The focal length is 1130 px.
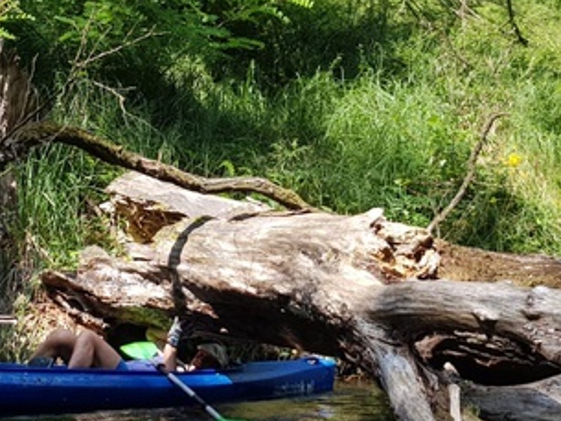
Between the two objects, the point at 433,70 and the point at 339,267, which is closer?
the point at 339,267

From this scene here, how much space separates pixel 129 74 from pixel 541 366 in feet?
16.9

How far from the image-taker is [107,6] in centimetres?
882

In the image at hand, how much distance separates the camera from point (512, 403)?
5.69 m

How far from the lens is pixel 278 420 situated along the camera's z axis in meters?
7.03

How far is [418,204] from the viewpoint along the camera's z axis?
909 centimetres

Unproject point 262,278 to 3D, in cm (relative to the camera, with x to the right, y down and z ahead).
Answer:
(-11, 41, 682)

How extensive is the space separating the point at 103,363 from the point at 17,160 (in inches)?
61.5

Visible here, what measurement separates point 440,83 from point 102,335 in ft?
14.6

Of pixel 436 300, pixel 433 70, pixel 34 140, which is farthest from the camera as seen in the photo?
pixel 433 70

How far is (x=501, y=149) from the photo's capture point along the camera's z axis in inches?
384

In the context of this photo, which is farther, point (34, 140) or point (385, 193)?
point (385, 193)

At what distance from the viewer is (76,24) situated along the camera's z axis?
8925mm

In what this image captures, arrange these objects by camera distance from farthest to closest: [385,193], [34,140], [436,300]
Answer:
[385,193] > [34,140] > [436,300]

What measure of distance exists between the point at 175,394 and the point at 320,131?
3.32 m

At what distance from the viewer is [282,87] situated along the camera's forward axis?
11.1 metres

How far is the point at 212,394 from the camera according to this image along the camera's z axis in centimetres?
752

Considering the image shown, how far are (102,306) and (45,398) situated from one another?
982 mm

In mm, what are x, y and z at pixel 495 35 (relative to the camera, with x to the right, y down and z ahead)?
(2282, -1852, 11869)

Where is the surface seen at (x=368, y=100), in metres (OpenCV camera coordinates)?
(0.82, -1.03, 10.49)

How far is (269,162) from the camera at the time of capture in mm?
9455

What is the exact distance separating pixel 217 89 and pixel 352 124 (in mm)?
1375

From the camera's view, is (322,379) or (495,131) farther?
(495,131)
